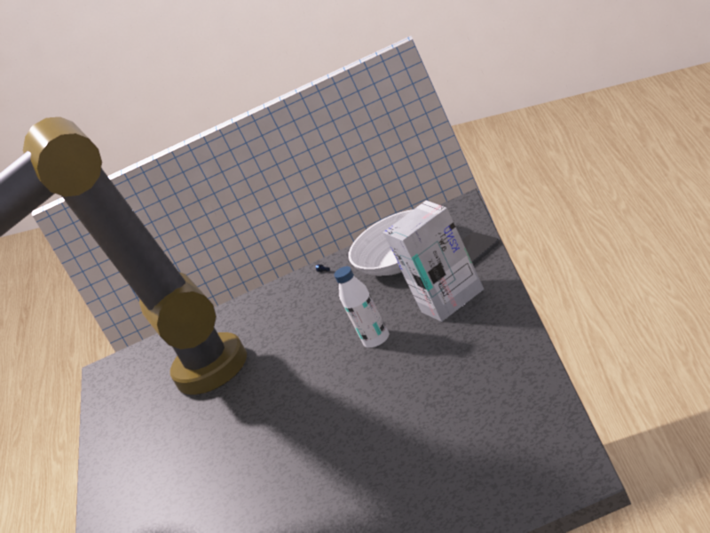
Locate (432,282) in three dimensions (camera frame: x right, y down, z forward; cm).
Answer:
(12.6, 2.5, 257.6)

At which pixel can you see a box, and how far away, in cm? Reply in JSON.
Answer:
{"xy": [433, 260], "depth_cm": 256.7}

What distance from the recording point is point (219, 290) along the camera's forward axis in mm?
3313

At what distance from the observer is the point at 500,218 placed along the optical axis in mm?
4708

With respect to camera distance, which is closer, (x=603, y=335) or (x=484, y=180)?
(x=603, y=335)

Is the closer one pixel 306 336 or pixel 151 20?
pixel 306 336

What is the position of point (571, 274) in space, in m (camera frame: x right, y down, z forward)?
(0.589, 0.020, 4.296)

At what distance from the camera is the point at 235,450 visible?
8.340ft

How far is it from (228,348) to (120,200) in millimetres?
340

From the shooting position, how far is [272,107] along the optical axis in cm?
314.5

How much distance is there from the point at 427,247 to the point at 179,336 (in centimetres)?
45.6

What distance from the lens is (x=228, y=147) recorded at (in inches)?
124.86

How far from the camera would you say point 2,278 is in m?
5.887

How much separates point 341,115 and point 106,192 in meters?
0.734

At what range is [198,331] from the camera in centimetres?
268.8

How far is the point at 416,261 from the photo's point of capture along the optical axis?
2.550 meters

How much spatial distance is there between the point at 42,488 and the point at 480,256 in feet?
7.265

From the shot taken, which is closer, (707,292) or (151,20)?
(707,292)
